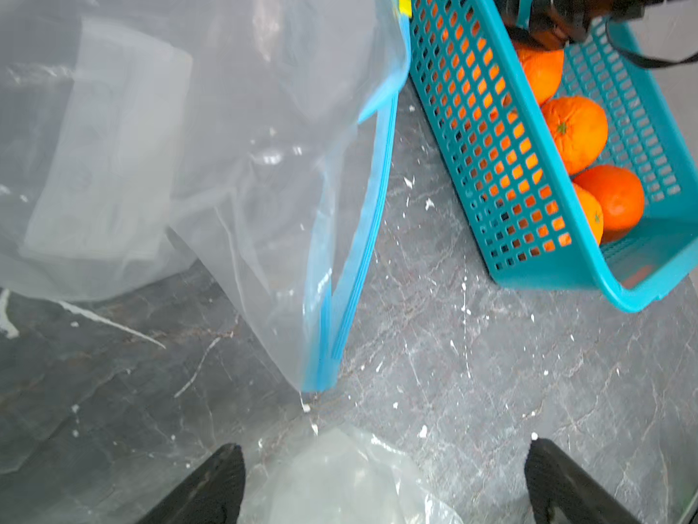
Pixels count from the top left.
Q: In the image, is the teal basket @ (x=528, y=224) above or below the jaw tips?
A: above
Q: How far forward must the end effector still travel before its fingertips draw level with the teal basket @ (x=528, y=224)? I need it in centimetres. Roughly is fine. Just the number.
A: 16
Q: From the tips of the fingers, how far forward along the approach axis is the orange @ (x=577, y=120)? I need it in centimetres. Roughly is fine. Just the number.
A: 27
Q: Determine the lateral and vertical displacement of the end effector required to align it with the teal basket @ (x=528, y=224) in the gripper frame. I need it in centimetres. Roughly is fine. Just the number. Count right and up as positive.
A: 10, 2
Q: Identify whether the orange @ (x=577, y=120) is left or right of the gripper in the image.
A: right
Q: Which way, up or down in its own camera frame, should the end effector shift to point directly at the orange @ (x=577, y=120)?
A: up
